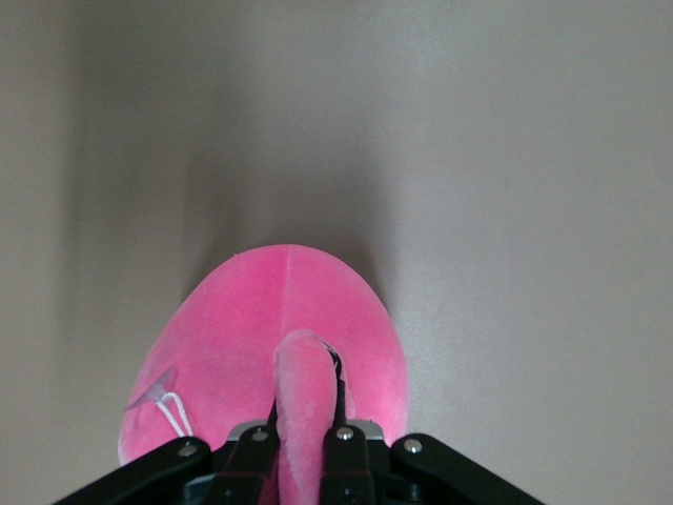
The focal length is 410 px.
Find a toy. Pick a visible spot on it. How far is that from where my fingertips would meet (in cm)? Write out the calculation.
Where the fingertips would meet: pixel (312, 402), depth ≈ 16.4 cm
Toy: pixel (300, 389), depth ≈ 12.4 cm
Ahead = object depth - fingertip depth = 12.4 - 16.4 = -4.0 cm
Right of the fingertips ≈ -0.1 cm
Down from the fingertips ≈ -1.8 cm
Straight-line distance = sqrt(ahead^2 + right^2 + down^2) = sqrt((-4.0)^2 + (-0.1)^2 + (-1.8)^2) = 4.4 cm
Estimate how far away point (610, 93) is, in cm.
29.3
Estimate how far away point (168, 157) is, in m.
0.31
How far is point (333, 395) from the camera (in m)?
0.13
